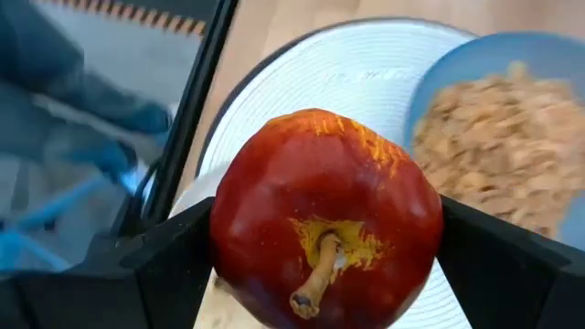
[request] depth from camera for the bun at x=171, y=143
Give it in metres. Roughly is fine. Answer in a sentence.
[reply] I don't see the bun anywhere in the frame.
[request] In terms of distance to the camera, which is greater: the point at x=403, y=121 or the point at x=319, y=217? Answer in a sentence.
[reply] I think the point at x=403, y=121.
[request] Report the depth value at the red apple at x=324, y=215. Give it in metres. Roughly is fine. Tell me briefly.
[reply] Somewhere near 0.08 meters.
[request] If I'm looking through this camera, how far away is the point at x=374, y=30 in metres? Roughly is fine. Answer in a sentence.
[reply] It's roughly 0.32 meters from the lens.
